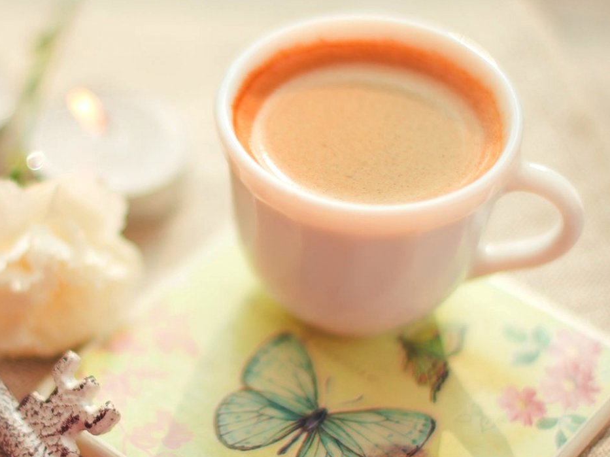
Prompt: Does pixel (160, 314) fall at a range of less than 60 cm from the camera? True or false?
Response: true

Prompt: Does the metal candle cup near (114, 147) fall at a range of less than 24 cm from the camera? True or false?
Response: false

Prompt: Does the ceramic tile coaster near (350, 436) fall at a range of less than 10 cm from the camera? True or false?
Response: false

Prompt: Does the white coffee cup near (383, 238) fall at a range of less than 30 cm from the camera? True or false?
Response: true

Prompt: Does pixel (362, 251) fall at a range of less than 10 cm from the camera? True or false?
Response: false

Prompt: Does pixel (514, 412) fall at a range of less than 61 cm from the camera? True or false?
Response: true

